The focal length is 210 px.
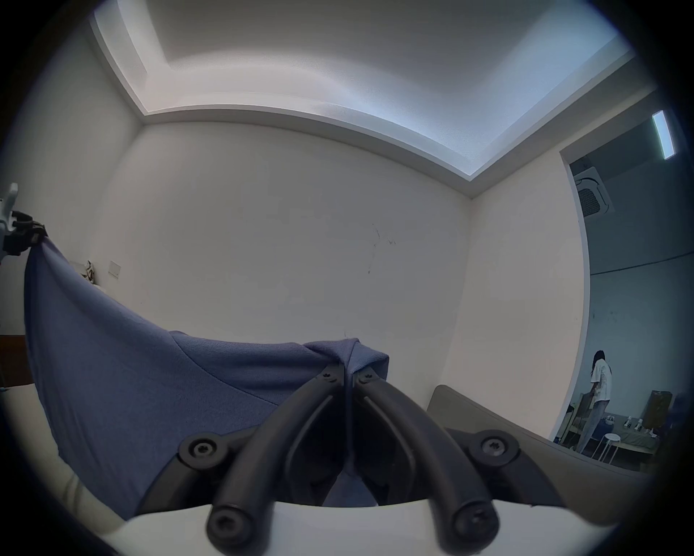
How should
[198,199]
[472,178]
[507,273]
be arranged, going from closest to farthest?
[507,273] < [198,199] < [472,178]

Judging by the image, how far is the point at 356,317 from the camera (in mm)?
1124

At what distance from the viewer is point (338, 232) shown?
1.168 metres

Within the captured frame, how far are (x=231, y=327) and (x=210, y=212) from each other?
721mm

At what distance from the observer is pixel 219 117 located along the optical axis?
3.607ft

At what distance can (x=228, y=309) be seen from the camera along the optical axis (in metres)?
1.026

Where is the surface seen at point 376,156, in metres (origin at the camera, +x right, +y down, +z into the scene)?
(0.205, -0.848, 1.277)

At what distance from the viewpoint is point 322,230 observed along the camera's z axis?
1155 mm

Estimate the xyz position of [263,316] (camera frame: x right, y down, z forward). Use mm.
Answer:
(-456, 210, 1052)

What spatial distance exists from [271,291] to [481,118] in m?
1.914

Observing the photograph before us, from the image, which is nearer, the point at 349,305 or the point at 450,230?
the point at 349,305

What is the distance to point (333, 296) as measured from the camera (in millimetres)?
1121

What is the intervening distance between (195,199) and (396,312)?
4.856ft

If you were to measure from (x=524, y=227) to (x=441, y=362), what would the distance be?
960 millimetres

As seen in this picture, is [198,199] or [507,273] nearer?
[507,273]

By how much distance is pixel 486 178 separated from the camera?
110.4cm

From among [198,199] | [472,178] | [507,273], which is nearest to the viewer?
[507,273]

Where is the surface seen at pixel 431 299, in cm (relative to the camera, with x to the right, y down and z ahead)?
(52.2, 13.3, 120.5)

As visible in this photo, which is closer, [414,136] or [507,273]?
[507,273]

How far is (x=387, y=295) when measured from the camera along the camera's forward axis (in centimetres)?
116.5

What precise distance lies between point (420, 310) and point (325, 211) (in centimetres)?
81.8

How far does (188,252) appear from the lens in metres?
1.019

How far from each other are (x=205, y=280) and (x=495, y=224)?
5.953 ft
